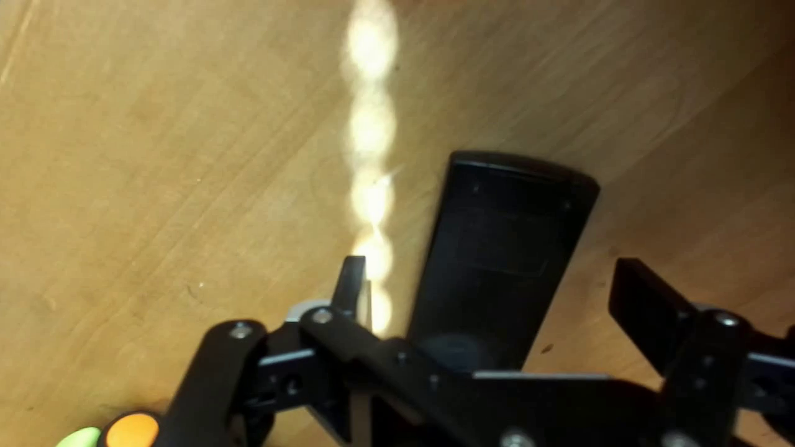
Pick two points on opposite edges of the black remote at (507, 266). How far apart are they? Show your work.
Real span ≈ 5.0 cm
Edge pixels: (428, 247), (560, 280)
Span in the image = √((560 − 428)² + (280 − 247)²) = 136 px
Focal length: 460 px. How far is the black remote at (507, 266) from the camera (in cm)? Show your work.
Depth = focal length × real span ÷ span in the image = 460 × 5.0 ÷ 136 = 16.9 cm
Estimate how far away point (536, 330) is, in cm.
18.1
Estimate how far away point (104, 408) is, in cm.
22.3
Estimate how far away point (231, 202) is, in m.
0.166
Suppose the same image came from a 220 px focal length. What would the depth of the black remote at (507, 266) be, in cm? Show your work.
Depth = focal length × real span ÷ span in the image = 220 × 5.0 ÷ 136 = 8.1 cm
